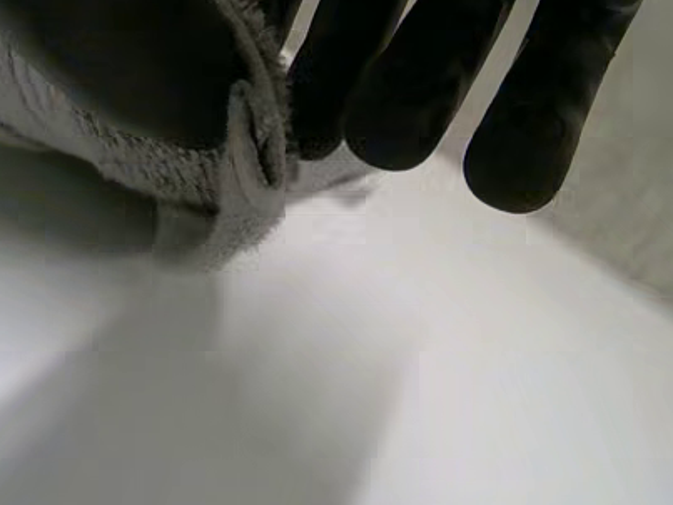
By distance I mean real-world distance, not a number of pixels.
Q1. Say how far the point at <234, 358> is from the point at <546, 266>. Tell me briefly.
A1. Estimated: 330 mm.

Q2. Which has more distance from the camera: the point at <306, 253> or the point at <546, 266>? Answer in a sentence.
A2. It would be the point at <546, 266>.

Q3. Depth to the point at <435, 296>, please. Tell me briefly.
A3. Roughly 340 mm.

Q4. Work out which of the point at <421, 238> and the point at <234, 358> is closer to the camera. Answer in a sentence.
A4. That's the point at <234, 358>.

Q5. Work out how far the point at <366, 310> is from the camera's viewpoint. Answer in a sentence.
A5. It's roughly 293 mm from the lens.

